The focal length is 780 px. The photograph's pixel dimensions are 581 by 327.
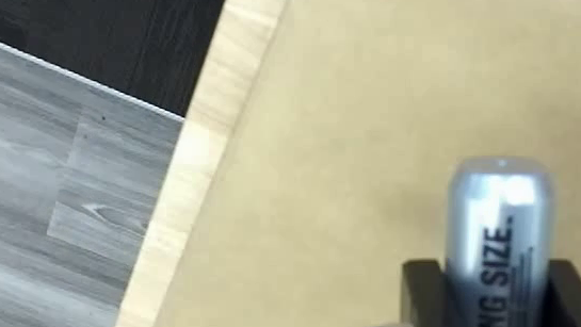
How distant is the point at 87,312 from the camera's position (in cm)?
133.9

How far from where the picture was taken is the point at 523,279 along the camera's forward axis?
5.99 inches

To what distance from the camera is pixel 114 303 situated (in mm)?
1328

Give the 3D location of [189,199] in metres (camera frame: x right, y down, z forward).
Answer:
(-0.037, 0.014, 0.295)

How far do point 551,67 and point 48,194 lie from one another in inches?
46.35

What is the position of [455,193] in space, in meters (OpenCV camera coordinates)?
(0.034, 0.006, 0.157)

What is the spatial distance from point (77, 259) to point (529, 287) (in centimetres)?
123.0

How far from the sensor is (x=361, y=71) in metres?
0.192

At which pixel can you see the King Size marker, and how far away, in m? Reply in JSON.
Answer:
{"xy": [500, 217], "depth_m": 0.151}

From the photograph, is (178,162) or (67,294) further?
(67,294)

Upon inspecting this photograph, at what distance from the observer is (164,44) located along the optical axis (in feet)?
3.872

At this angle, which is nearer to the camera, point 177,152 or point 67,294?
point 177,152

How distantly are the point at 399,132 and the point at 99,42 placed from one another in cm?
105.3

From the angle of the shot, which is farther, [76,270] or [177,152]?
[76,270]

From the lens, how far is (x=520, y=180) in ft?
0.495

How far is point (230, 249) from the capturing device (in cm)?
20.9

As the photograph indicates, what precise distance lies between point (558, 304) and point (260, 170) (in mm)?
84

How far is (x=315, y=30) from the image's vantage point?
0.625 ft
